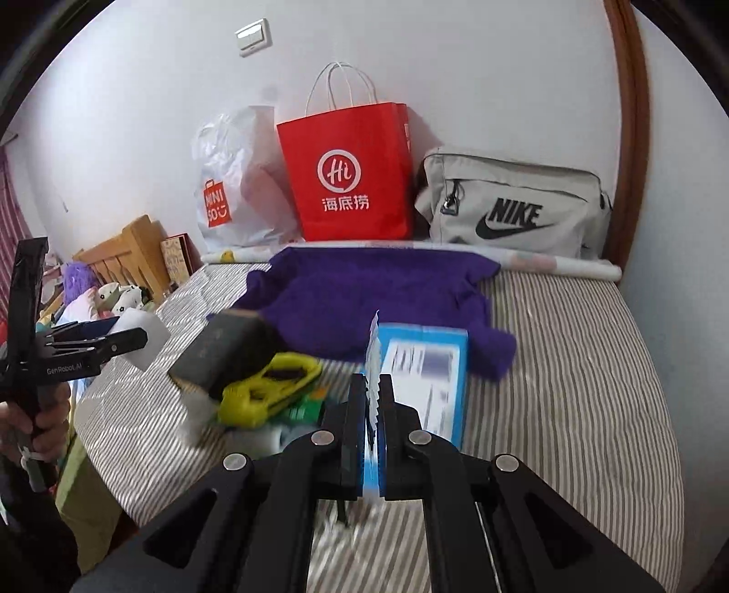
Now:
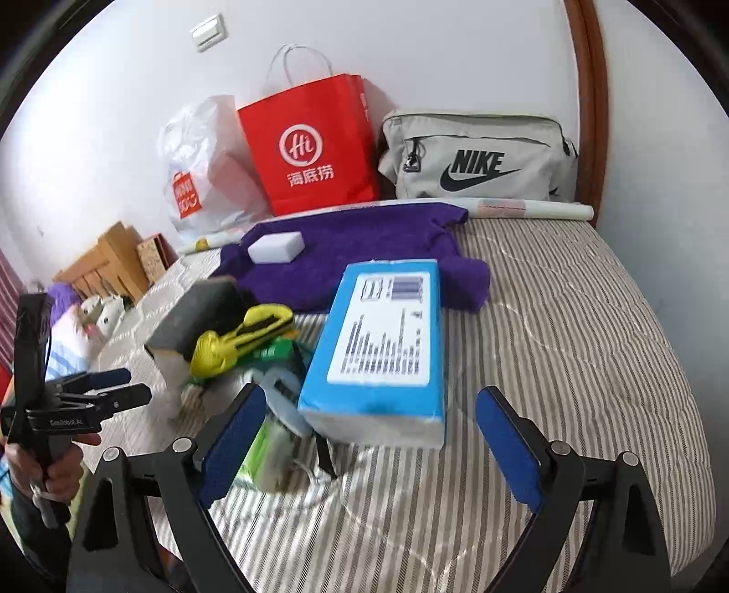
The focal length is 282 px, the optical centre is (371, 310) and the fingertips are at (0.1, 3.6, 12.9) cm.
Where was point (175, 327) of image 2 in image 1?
[200, 359]
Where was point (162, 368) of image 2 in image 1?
[186, 403]
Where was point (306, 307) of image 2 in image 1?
[332, 353]
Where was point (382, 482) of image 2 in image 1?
[391, 535]
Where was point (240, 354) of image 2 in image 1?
[271, 414]
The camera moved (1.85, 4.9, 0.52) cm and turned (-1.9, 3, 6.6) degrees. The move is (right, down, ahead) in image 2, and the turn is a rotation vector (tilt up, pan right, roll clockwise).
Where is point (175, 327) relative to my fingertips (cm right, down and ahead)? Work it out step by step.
Match in image 1: (200, 359)
Lens distortion: too large to triangulate
Estimated depth ≈ 25.0 cm
Right of the camera ≈ -21.2 cm
Down from the camera ≈ 1.8 cm
From the fingertips = (right, down, depth) - fingertips = (-21.2, 1.8, 25.0) - (0.1, 3.6, 12.9) = (-21.3, -1.8, 12.1) cm
Between the fingers? no
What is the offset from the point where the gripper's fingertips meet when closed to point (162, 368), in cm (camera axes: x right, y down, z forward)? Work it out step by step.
Match in image 1: (186, 403)
Lens distortion: too large to triangulate
Estimated depth ≈ 21.6 cm
Right of the camera ≈ -20.5 cm
Down from the camera ≈ 5.8 cm
From the fingertips = (right, down, depth) - fingertips = (-20.5, 5.8, 21.6) - (0.1, 3.6, 12.9) = (-20.6, 2.2, 8.7) cm
Between the fingers? no
